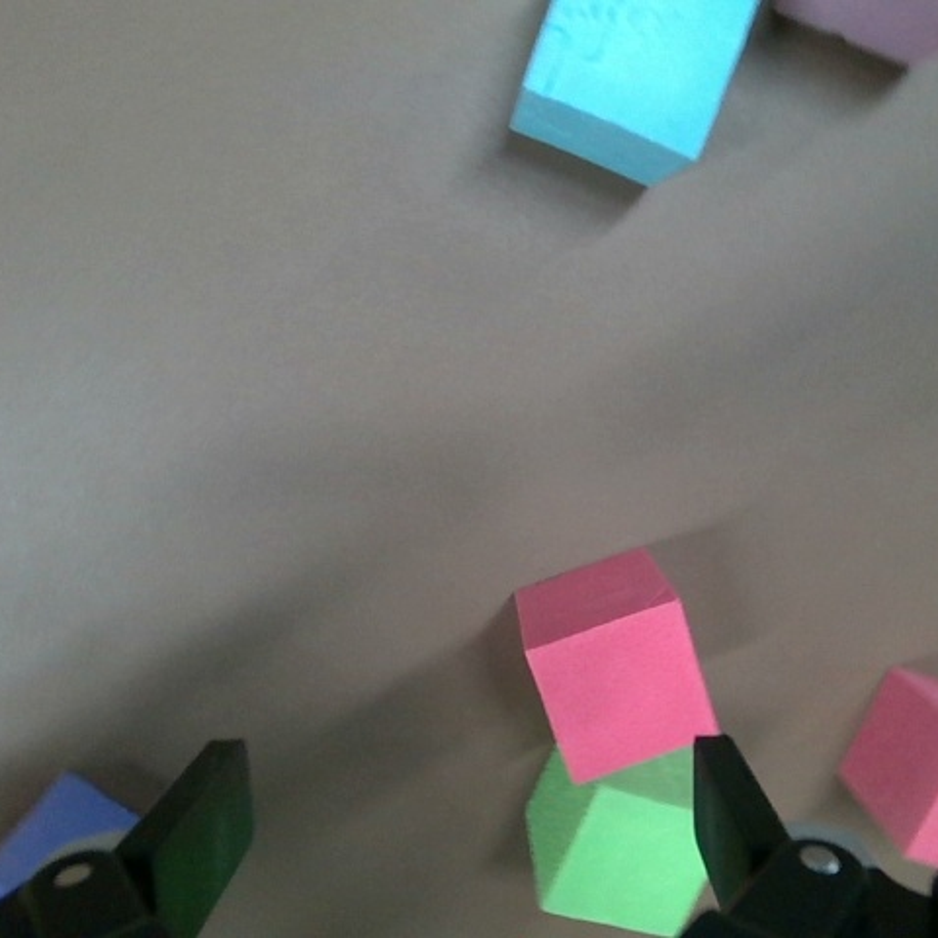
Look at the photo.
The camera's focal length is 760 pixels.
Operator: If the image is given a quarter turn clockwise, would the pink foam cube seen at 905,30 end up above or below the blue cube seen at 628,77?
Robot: Below
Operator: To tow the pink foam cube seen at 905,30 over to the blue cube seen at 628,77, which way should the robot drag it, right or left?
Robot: Left
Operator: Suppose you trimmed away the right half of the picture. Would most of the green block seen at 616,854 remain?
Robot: No
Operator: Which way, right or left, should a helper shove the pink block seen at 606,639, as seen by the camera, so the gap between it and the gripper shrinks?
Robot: Left
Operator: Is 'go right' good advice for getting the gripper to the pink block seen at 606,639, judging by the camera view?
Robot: Yes
